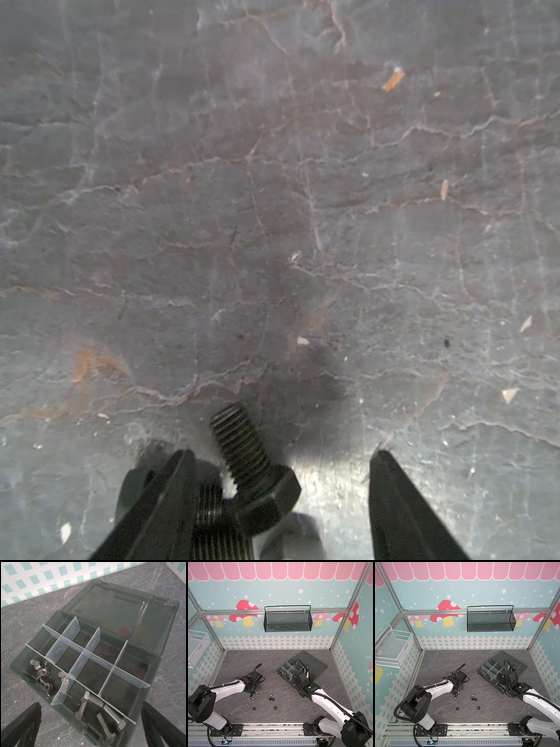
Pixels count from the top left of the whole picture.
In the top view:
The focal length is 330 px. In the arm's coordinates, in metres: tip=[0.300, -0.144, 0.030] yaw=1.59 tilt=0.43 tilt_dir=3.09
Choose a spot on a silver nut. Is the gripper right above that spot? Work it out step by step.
Silver nut: pixel (293, 559)
Spot straight below the gripper: (273, 433)
Error right in the picture ≈ 0.006 m
Error up in the picture ≈ -0.036 m
Picture right, in the arm's axes = (cos(yaw), sin(yaw)) = (cos(1.59), sin(1.59)) = (-0.019, 1.000)
Picture up, in the arm's axes = (-sin(yaw), cos(yaw)) = (-1.000, -0.019)
Move = error right · picture right + error up · picture up = 0.006 · (-0.019, 1.000) + (-0.036) · (-1.000, -0.019) = (0.036, 0.007) m
New position = tip + move = (0.300, -0.144) + (0.036, 0.007) = (0.336, -0.137) m
Length of the move = √(0.036² + 0.007²) = 0.037 m
Lined up (within 0.02 m)? 0.037 ≥ 0.02, so no
